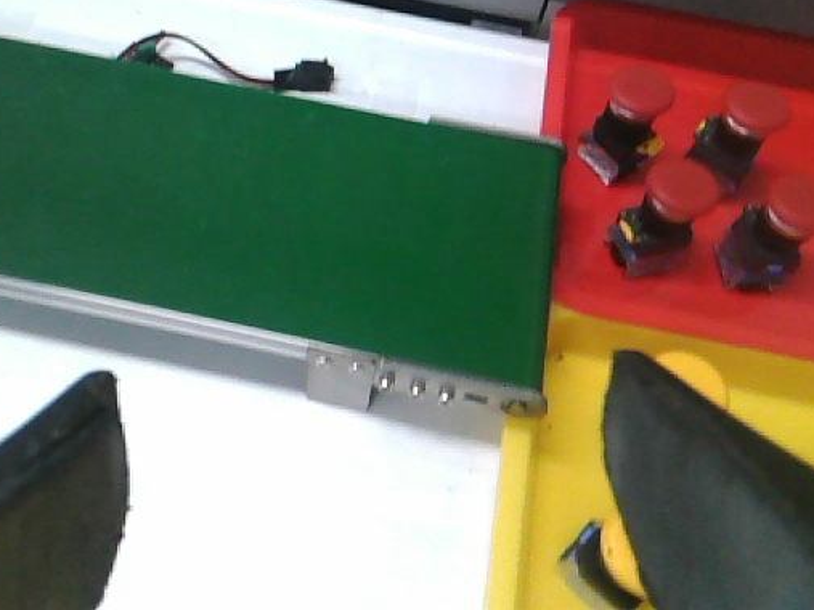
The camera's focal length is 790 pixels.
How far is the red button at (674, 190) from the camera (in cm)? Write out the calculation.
Real size ≈ 3.6 cm
Endpoints: (653, 204), (708, 171)
Apparent size = √((708 - 653)² + (204 - 171)²) = 64 px
Distance from the camera = focal length × real size / apparent size = 790 × 3.6 / 64 = 44.4 cm
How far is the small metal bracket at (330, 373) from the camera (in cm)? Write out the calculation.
Real size ≈ 3.3 cm
Endpoints: (308, 368), (373, 384)
Apparent size = √((373 - 308)² + (384 - 368)²) = 67 px
Distance from the camera = focal length × real size / apparent size = 790 × 3.3 / 67 = 38.9 cm
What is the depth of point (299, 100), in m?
0.447
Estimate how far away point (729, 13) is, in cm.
52.3
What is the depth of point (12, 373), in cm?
42.7
